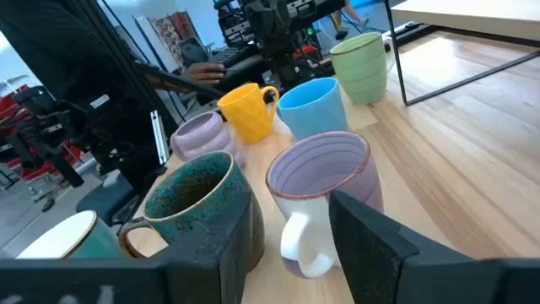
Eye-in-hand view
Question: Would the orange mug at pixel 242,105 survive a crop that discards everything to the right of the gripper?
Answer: yes

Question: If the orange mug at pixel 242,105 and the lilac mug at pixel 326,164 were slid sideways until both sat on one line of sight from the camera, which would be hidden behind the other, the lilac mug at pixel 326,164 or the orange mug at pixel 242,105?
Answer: the orange mug

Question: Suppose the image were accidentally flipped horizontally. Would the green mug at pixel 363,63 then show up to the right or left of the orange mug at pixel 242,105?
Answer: left

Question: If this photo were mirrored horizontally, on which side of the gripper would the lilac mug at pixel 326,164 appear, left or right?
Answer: left

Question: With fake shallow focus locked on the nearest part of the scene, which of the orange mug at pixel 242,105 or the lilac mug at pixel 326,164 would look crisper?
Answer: the lilac mug

